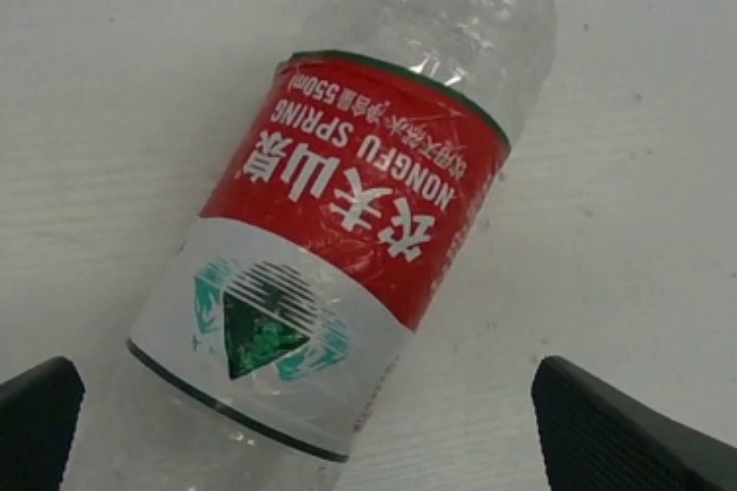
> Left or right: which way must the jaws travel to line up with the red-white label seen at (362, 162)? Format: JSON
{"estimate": "right"}
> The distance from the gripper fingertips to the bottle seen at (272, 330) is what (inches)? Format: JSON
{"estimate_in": 1.0}
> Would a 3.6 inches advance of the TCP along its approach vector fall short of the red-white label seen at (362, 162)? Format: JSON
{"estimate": false}
